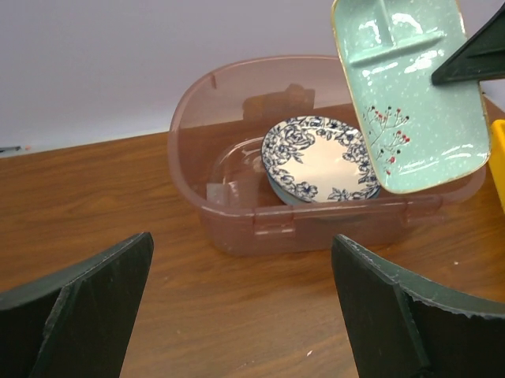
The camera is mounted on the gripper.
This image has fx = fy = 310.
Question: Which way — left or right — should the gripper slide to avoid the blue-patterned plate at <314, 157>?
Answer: left

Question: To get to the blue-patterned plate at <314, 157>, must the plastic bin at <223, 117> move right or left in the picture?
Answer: right

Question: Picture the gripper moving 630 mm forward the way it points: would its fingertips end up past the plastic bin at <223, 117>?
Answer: Yes.

